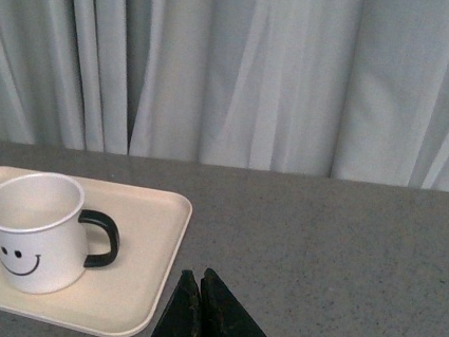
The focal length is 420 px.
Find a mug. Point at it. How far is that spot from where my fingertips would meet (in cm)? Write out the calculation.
Where the fingertips would meet: at (198, 282), depth ≈ 10.0 cm
Mug: at (34, 214), depth ≈ 44.3 cm
Ahead = object depth − fingertip depth = 44.3 − 10.0 = 34.3 cm
Right of the fingertips ≈ -14.6 cm
Down from the fingertips ≈ 0.6 cm
Distance = √(ahead² + right² + down²) = √(34.3² + (-14.6)² + 0.6²) = 37.3 cm
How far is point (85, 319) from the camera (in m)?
0.383
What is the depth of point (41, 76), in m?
0.639
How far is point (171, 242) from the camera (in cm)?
47.9
